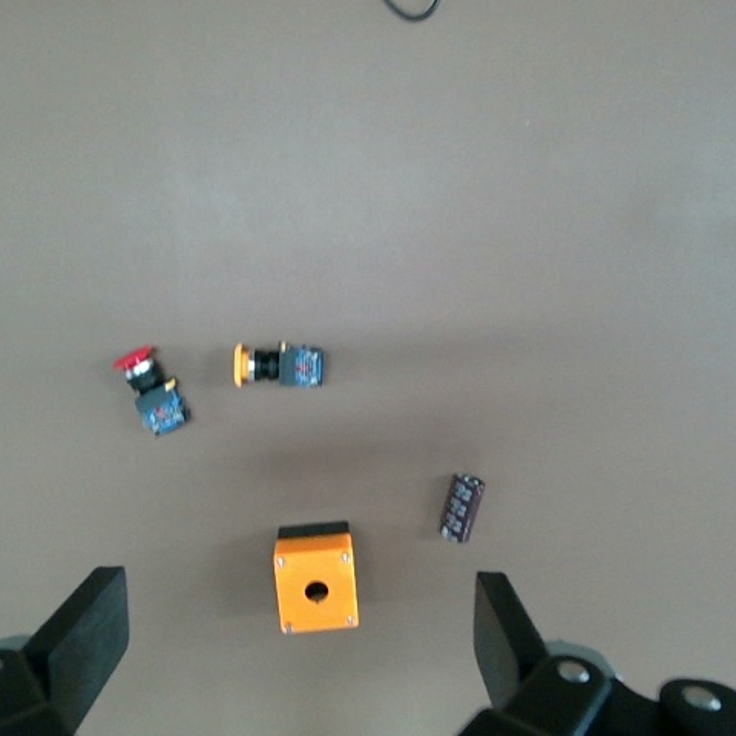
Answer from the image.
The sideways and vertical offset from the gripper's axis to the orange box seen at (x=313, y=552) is 1.5 centimeters to the left and 14.7 centimeters down.
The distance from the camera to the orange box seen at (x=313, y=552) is 53.6 centimeters.
